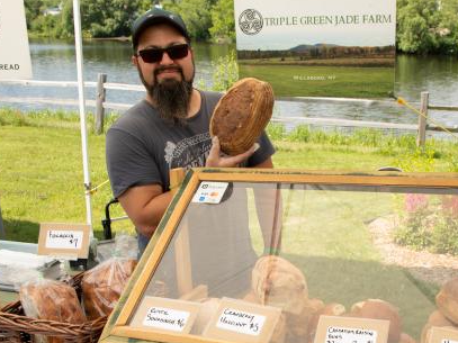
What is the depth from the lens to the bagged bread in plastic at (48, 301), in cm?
149.6
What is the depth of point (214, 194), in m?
1.525
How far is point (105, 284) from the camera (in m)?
1.604
